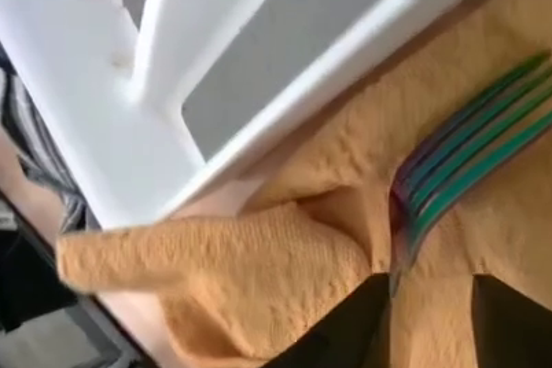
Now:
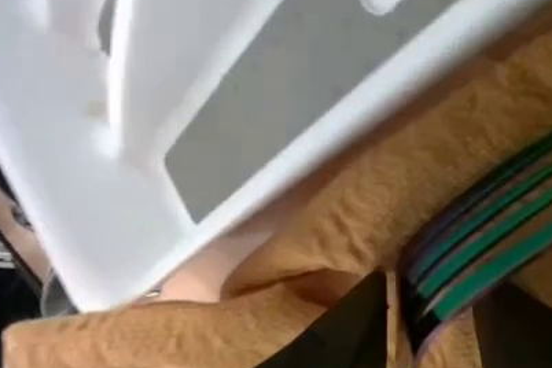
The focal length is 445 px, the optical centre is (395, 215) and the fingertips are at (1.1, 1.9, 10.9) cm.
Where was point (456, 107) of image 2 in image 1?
[443, 44]
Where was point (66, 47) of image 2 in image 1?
[93, 5]
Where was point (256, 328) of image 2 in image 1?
[272, 238]
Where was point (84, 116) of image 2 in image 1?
[108, 65]
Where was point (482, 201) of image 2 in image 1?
[466, 120]
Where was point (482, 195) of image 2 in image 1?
[465, 116]
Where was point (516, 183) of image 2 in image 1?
[491, 106]
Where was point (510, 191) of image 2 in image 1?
[486, 113]
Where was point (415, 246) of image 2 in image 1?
[408, 164]
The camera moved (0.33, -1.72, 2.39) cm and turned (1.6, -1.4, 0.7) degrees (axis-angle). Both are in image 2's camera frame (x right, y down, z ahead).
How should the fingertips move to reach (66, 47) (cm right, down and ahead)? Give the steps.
Same point in image 1: (93, 5)
Lens distortion: small
Without the rotation = (93, 5) rotated by (-1.6, 1.4, -0.7) degrees = (110, 27)
Parallax in x = 110 - 66 = 44 px
Pixels from centre = 110 - 395 = -285 px
Depth = (focal length · move right - pixels from centre · move ahead) / parallax = (445 · 0.33 - (-285) · 2.39) / 44 = (146.85 - (-681.15)) / 44 = 828 / 44 = 18.8 cm
Right of the camera ≈ -14.1 cm
Down from the camera ≈ -7.2 cm
From the fingertips = (right, down, depth) - fingertips = (-14.1, -7.2, 18.8) - (1.1, 1.9, 10.9) = (-15.2, -9.1, 7.9) cm
Between the fingers? no
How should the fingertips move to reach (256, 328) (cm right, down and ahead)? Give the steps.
Same point in image 1: (272, 238)
Lens distortion: small
Without the rotation = (272, 238) rotated by (-1.6, 1.4, -0.7) degrees = (284, 252)
Parallax in y = 252 - 328 = -76 px
Pixels from centre = 252 - 215 = 37 px
Depth = (focal length · move down - pixels from centre · move ahead) / parallax = (445 · (-1.72) - 37 · 2.39) / (-76) = (-765.4 - 88.43) / (-76) = -853.83 / (-76) = 11.2 cm
Right of the camera = (x - centre x) · depth / focal length = (256 - 395) · 11.2 / 445 = -3.5 cm
Down from the camera = (y - centre y) · depth / focal length = (328 - 215) · 11.2 / 445 = 2.8 cm
From the fingertips = (right, down, depth) - fingertips = (-3.5, 2.8, 11.2) - (1.1, 1.9, 10.9) = (-4.6, 0.9, 0.3) cm
Between the fingers? maybe
